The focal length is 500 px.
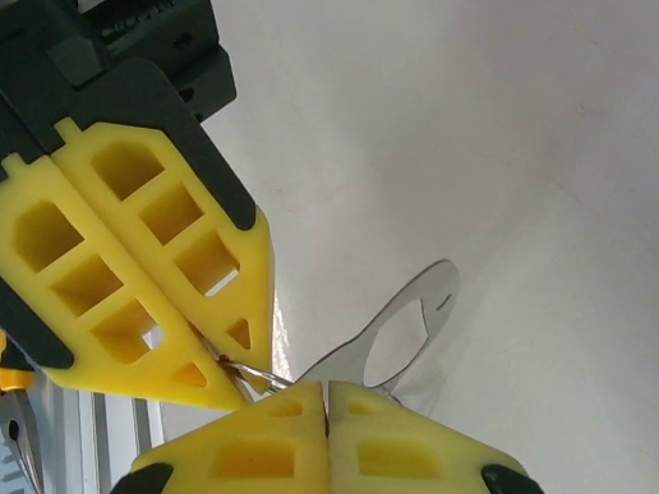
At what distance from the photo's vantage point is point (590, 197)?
25.1 centimetres

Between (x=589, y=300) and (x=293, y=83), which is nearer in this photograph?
(x=589, y=300)

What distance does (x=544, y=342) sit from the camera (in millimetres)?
237

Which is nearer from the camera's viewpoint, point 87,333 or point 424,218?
point 87,333

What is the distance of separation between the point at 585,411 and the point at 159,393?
0.198 metres

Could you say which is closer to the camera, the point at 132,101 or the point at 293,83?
the point at 132,101

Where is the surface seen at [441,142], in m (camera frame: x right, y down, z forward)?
(0.064, -0.060, 0.287)

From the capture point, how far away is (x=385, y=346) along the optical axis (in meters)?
0.261

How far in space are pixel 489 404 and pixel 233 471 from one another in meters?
0.191

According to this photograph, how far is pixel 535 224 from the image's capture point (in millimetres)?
255

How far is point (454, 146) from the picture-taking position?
0.931 feet

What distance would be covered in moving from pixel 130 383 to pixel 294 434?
0.039m

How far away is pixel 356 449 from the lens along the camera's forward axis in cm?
6.9

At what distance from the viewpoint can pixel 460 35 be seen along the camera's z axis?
0.306 metres

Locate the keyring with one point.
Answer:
[406, 329]

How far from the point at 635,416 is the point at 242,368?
0.194 metres

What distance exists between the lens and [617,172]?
250 millimetres

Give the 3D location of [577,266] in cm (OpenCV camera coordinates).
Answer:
(11.9, 0.9, 24.3)
